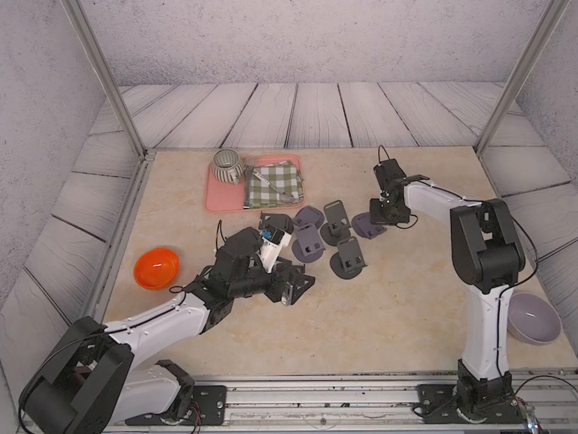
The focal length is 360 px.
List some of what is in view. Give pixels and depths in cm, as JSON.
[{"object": "green checkered cloth", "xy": [285, 177], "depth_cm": 114.4}, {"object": "white handled spoon", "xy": [288, 197], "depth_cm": 107.8}]
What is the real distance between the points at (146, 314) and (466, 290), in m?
0.52
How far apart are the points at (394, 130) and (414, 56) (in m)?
0.28
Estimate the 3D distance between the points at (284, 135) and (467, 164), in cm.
62.4
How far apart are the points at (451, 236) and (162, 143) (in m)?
1.00
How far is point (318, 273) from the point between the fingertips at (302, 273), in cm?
14.1
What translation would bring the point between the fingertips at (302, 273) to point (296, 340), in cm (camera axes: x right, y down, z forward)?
-1.5, 16.2, 2.0
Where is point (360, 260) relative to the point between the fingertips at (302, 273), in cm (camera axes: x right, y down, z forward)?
15.1, -0.7, 9.7
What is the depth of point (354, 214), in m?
1.07
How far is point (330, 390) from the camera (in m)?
0.78
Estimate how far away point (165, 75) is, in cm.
106.3
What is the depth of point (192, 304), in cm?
60.0
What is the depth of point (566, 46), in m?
0.88
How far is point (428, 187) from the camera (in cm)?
72.4
